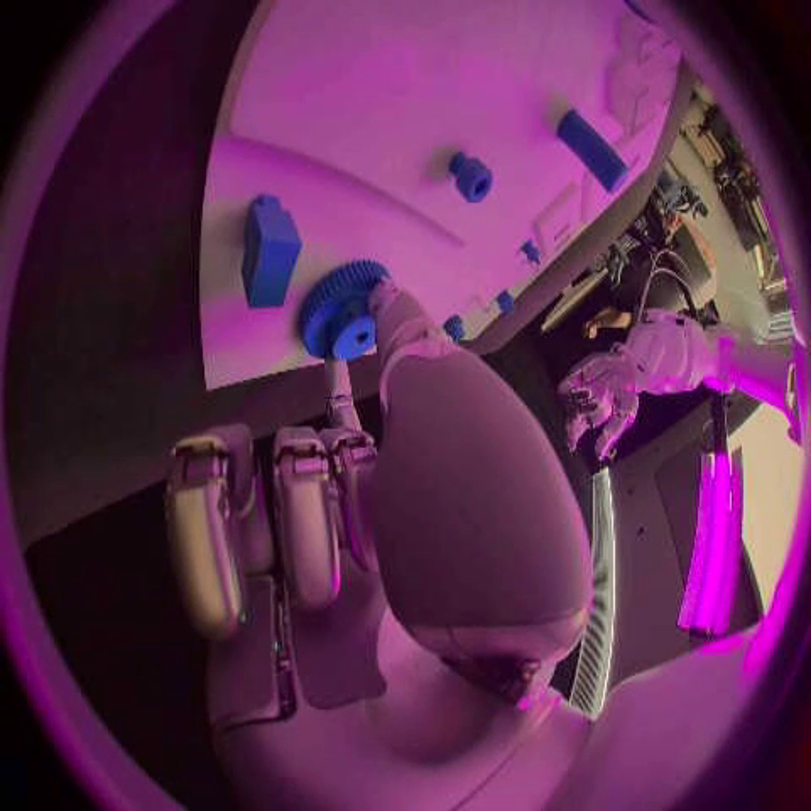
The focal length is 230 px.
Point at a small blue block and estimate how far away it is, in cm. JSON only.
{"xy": [271, 237], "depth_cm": 5.1}
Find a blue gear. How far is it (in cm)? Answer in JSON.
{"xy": [333, 320], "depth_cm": 11.4}
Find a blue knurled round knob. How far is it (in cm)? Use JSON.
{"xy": [473, 178], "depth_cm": 6.6}
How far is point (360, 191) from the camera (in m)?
0.075
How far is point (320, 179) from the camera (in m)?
0.063
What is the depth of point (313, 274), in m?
0.098
